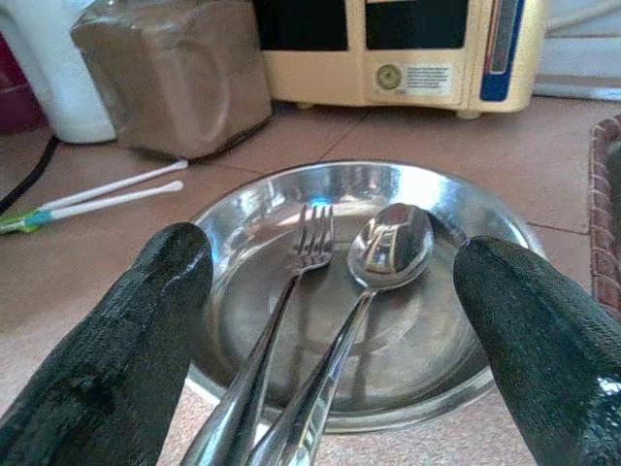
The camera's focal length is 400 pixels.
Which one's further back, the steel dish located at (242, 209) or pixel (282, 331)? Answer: The steel dish located at (242, 209).
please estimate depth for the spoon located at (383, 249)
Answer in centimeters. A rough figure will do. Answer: 20 cm.
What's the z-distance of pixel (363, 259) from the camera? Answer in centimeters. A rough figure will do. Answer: 20 cm.
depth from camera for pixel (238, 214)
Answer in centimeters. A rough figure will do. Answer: 22 cm.
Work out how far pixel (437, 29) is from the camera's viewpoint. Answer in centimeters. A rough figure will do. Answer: 28 cm.
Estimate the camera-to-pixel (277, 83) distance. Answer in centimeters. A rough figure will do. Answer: 36 cm.
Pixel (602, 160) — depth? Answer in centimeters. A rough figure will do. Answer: 27 cm.
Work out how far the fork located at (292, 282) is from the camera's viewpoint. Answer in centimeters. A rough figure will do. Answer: 20 cm.
